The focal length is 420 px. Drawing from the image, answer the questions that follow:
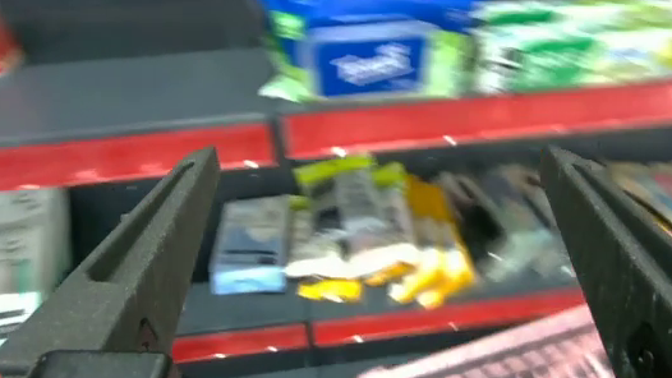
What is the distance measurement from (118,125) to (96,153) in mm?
32

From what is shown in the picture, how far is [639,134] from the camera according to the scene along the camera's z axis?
0.885m

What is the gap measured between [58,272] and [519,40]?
0.796m

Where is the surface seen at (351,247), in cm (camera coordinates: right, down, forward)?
(2.9, 9.9, 72.4)

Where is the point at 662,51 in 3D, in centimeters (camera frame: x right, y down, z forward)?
(31.4, -13.2, 38.9)

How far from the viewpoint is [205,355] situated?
0.700 metres

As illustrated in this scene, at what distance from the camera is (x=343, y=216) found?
0.705 meters

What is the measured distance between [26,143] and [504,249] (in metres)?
0.670

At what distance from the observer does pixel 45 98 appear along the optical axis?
422mm

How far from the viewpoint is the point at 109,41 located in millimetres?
505

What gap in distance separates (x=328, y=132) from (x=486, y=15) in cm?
19.6

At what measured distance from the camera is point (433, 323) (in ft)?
2.274

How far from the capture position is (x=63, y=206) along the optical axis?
2.559ft

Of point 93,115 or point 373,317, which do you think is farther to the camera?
point 373,317

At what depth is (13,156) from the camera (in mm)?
380

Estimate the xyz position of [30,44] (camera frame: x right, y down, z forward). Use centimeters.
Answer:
(-37.2, -17.7, 50.9)

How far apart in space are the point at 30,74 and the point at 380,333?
59.2 centimetres

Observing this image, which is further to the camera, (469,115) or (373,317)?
(373,317)

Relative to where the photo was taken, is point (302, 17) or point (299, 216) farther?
point (299, 216)

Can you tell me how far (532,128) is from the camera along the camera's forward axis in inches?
15.90

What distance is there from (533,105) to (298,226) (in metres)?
0.471
